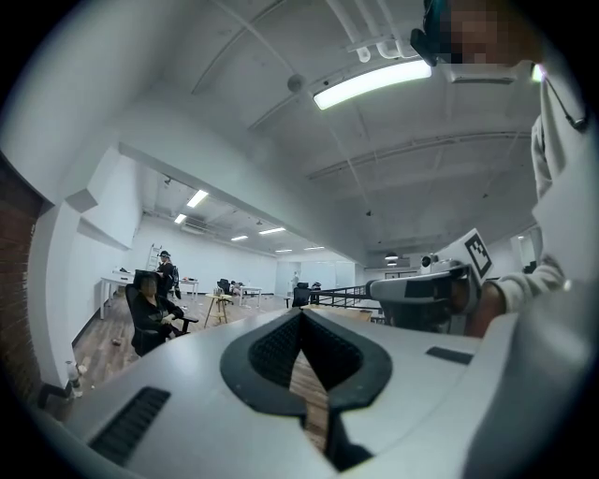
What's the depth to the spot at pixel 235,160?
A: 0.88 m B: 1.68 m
B
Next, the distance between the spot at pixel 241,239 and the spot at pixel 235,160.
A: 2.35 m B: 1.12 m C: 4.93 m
C
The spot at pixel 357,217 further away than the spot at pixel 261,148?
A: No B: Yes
B
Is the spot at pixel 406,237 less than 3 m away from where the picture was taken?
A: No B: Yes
A
